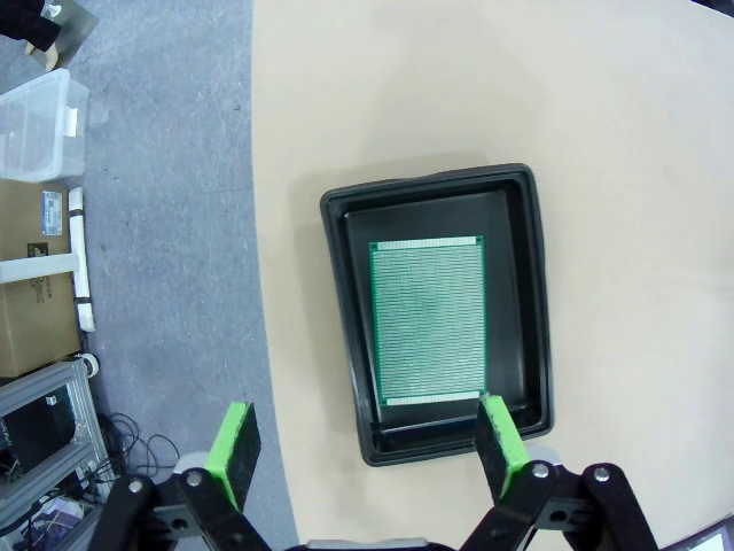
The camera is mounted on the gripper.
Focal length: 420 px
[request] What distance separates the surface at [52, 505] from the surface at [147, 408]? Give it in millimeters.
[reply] 770
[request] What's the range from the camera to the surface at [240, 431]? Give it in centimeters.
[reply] 12.3
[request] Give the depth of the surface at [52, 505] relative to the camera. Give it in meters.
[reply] 1.184
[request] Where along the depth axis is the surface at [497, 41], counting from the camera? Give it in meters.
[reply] 0.264
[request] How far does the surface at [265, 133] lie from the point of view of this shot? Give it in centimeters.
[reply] 27.6
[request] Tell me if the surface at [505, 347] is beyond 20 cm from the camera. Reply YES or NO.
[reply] YES.
